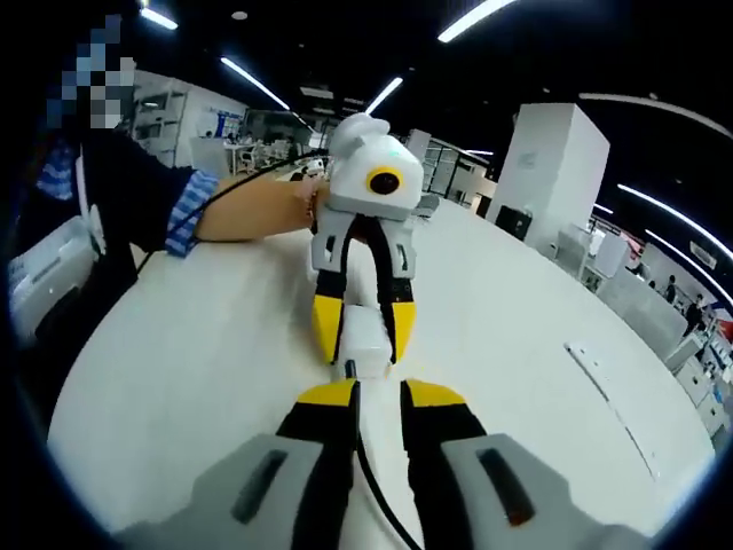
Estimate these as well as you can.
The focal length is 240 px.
Input: the spot at pixel (x=549, y=324) further than 49 cm from cam
True or false?
Output: false
Input: the spot at pixel (x=283, y=289) further than 10 cm from cam
True or false?
Output: true
Input: the spot at pixel (x=318, y=297) further than 30 cm from cam
True or false?
Output: false
